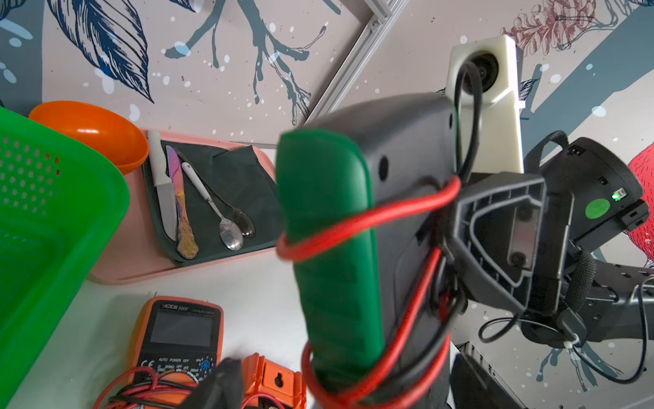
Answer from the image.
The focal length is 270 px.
Which one is farther, camera-wise: the spot at pixel (617, 404) or the spot at pixel (234, 71)?
Answer: the spot at pixel (234, 71)
What's the distance from my viewpoint to the spot at pixel (583, 53), in cm?
Answer: 50.9 centimeters
At what distance from the camera does the spot at pixel (42, 260) appear, in cm?
Answer: 30.0 centimeters
What's the distance between the spot at pixel (617, 404) and the spot at pixel (583, 53), in cm?
Answer: 56.9 centimeters
Which is at less depth: the spot at pixel (228, 266) or the spot at pixel (262, 38)?
Answer: the spot at pixel (228, 266)
How far is the spot at pixel (553, 250) from where the picture was taken, in cm?
Answer: 14.2 centimeters
